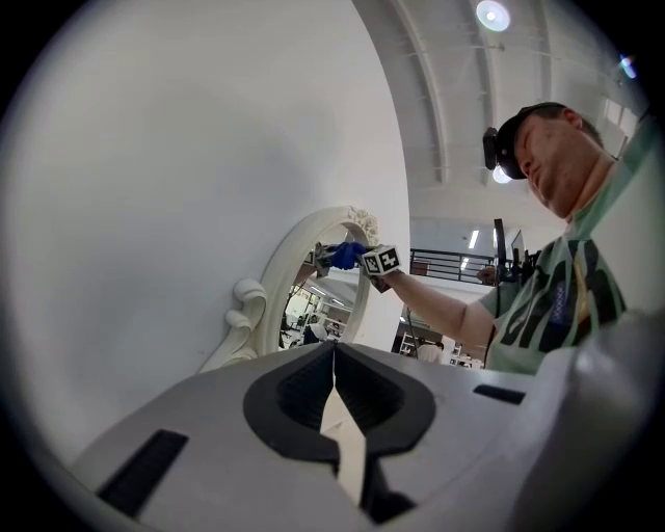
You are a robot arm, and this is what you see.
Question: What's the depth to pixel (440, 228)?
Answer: Approximately 4665mm

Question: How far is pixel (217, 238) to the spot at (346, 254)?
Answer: Approximately 402mm

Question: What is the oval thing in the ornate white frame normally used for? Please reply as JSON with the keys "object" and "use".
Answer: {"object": "mirror", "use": "looking at your reflection"}

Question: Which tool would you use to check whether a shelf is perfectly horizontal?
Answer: A spirit level

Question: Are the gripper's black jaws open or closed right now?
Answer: Closed, with the tips together

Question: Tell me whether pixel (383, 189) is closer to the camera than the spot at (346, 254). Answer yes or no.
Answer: No

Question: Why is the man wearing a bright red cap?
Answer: His cap is actually black, not red.

